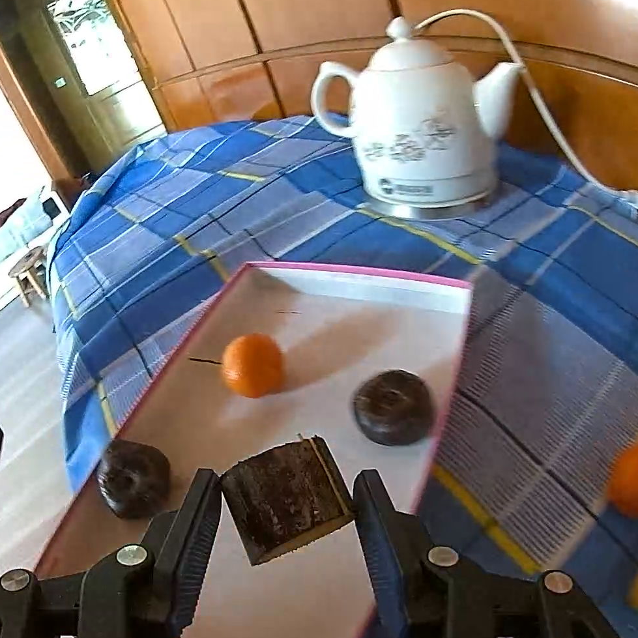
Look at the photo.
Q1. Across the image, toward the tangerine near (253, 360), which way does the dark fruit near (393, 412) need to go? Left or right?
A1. Left

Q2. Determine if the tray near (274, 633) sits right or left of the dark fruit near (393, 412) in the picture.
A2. Left

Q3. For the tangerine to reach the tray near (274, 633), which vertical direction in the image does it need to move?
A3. Down

